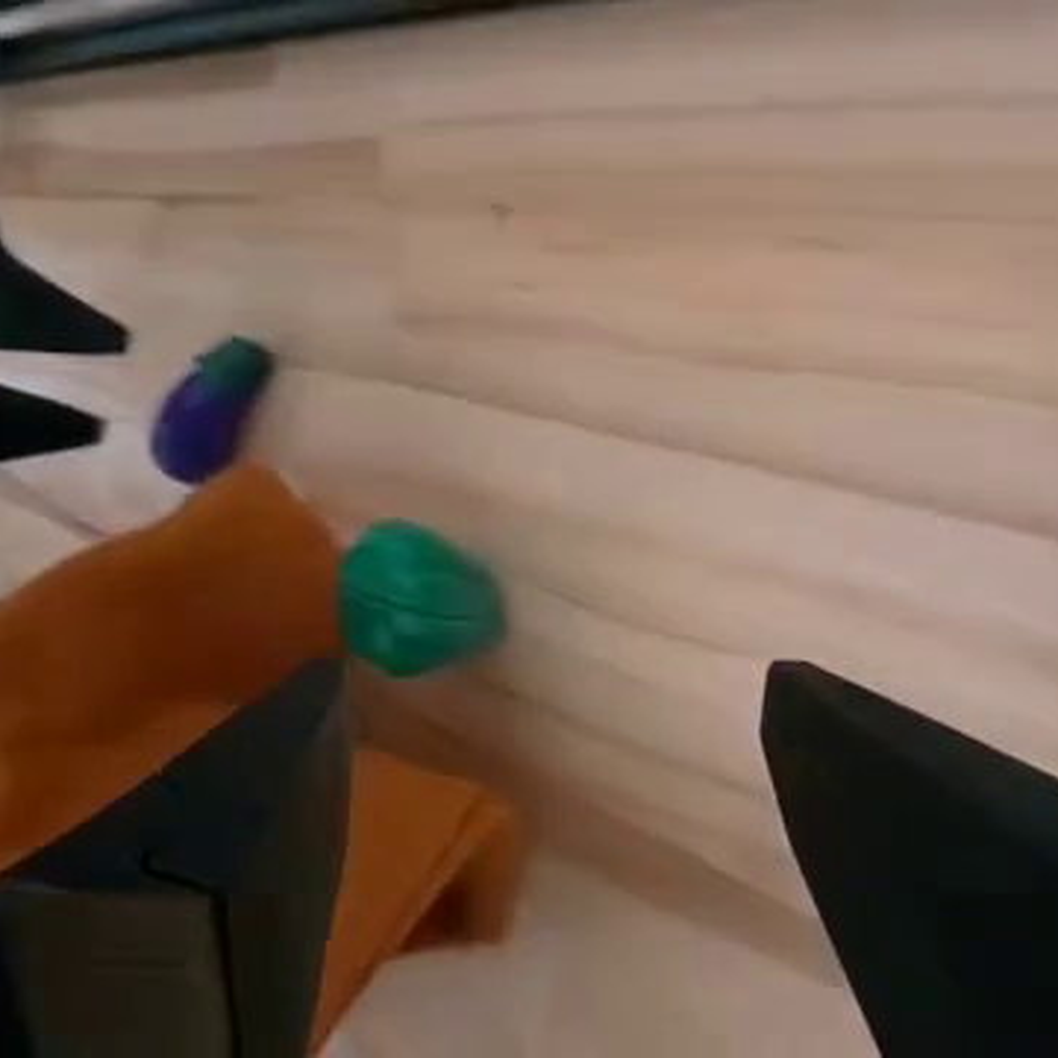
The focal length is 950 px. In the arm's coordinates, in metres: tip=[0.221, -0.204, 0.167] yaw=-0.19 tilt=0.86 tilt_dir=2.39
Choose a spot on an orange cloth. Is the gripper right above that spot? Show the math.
Orange cloth: pixel (77, 686)
Spot straight below the gripper: (1002, 647)
Error right in the image ≈ -0.205 m
Error up in the image ≈ -0.015 m
Image right, in the arm's axes = (cos(yaw), sin(yaw)) = (cos(-0.19), sin(-0.19)) = (0.982, -0.189)
Image up, in the arm's axes = (-sin(yaw), cos(yaw)) = (0.189, 0.982)
Move = error right · image right + error up · image up = -0.205 · (0.982, -0.189) + (-0.015) · (0.189, 0.982) = (-0.204, 0.024) m
New position = tip + move = (0.221, -0.204) + (-0.204, 0.024) = (0.017, -0.180) m
Distance to move = √((-0.204)² + 0.024²) = 0.205 m
Lined up (within 0.02 m)? 0.205 ≥ 0.02, so no
